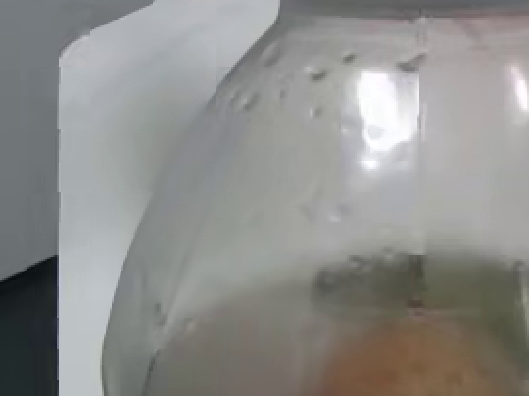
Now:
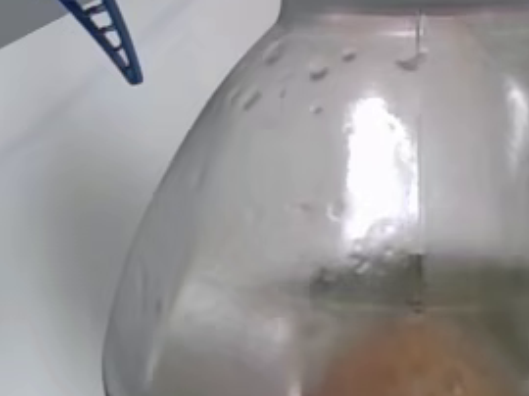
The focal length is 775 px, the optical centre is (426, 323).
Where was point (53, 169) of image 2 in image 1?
[150, 98]
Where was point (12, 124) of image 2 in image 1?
[113, 70]
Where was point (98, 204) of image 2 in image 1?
[192, 120]
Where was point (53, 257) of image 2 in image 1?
[142, 164]
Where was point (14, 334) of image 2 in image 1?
[95, 228]
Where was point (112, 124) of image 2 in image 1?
[211, 60]
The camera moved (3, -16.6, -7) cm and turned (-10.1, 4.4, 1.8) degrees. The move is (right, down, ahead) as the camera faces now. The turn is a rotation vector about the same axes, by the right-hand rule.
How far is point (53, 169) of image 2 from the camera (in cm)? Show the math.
Same point in image 1: (150, 98)
Lens distortion: small
With the camera's turn undone = (150, 98) rotated by (10.1, -4.4, -1.8) degrees = (48, -59)
Parallax in y = -59 - 169 = -228 px
Pixels from centre = -59 - 323 = -382 px
Depth = (focal length × move down - pixels from centre × move ahead) / parallax = (775 × (-16.6) - (-382) × (-7)) / (-228) = (-12865 - 2674) / (-228) = -15539 / (-228) = 68.2 cm
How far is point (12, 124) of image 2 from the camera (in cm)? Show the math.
Same point in image 1: (113, 70)
Lens distortion: too large to triangulate
Depth ≈ 72.6 cm
